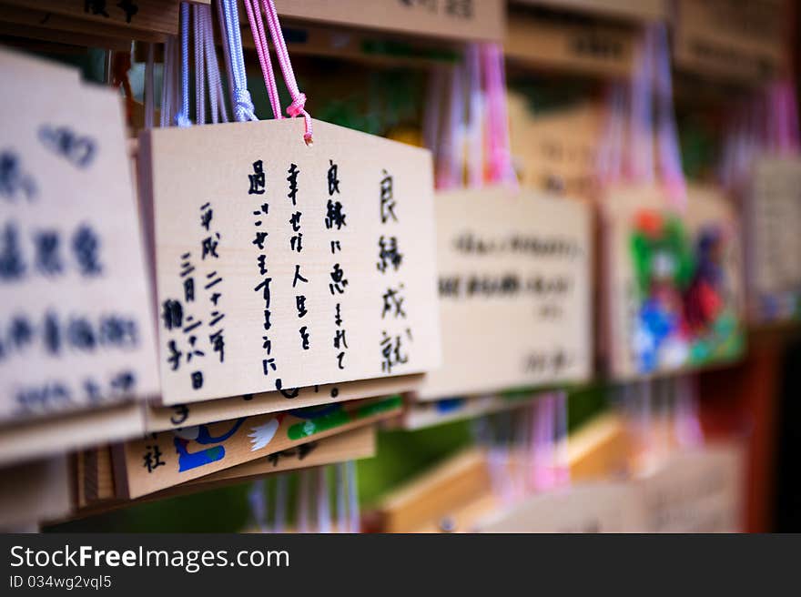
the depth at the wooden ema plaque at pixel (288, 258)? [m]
0.462

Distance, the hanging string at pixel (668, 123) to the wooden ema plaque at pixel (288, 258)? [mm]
415

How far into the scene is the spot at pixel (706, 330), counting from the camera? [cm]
77.1

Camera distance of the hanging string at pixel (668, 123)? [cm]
79.4

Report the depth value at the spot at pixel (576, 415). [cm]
88.7

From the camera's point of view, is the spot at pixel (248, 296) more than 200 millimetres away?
yes

